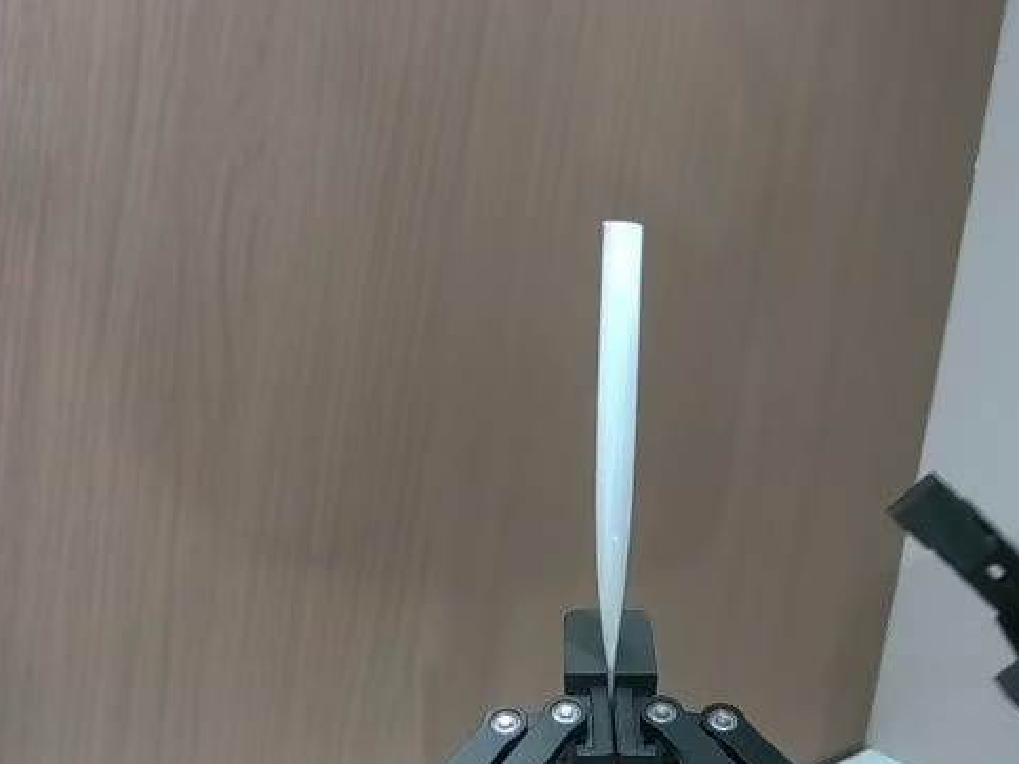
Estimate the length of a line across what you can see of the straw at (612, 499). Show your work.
Actual span ≈ 8.6 cm
Edges: (606, 668), (624, 222)
Span in the image = √((624 − 606)² + (668 − 222)²) = 446 px
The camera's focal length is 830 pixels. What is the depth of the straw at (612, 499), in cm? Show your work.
Depth = focal length × actual span ÷ span in the image = 830 × 8.6 ÷ 446 = 16.0 cm
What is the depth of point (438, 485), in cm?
40.3
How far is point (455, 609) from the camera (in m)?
0.424
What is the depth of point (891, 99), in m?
0.612
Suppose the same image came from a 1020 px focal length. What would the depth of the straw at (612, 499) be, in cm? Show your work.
Depth = focal length × actual span ÷ span in the image = 1020 × 8.6 ÷ 446 = 19.7 cm
